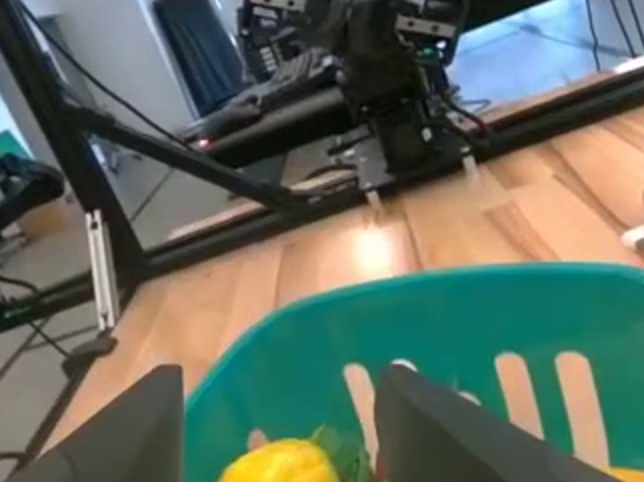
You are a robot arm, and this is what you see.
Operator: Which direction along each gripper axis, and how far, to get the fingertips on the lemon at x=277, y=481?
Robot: 0.4 inches right / 5.0 inches down / 5.3 inches forward.
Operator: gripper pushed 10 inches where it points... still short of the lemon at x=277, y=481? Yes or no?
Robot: No.
